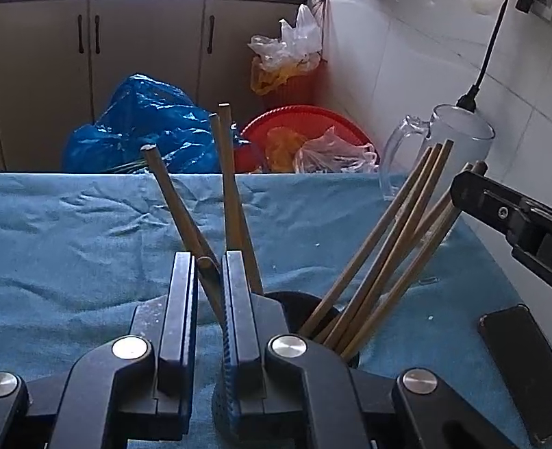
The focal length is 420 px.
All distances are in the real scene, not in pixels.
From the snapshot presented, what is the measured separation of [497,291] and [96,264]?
0.450 metres

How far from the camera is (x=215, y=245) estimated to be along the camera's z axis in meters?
0.439

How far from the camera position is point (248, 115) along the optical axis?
1.497 m

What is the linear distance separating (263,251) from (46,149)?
4.085ft

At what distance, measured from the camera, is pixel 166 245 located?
1.400 feet

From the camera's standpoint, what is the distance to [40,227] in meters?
0.397

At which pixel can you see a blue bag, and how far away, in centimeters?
(144, 127), 80.1 centimeters

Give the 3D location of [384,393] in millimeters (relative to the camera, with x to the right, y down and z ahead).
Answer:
(22, 33, 76)

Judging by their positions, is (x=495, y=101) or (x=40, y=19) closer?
(x=495, y=101)

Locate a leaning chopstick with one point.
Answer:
(168, 196)

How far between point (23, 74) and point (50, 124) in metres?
0.210

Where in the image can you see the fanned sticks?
(384, 240)

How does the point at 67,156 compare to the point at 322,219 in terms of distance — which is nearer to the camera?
the point at 322,219

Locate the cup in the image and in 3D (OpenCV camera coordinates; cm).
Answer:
[305,306], at (2.0, 5.4, 27.7)

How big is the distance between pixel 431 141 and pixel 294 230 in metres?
0.187

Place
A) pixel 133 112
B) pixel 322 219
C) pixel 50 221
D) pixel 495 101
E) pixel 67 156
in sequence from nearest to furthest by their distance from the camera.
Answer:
1. pixel 50 221
2. pixel 322 219
3. pixel 495 101
4. pixel 67 156
5. pixel 133 112

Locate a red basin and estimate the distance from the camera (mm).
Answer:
(302,127), 952 mm

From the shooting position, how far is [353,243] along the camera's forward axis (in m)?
0.483

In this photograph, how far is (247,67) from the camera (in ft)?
4.496

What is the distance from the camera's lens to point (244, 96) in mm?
1444

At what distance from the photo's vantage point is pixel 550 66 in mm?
493

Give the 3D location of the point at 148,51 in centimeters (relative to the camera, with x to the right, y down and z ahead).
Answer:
(-40.3, -55.4, 122.8)
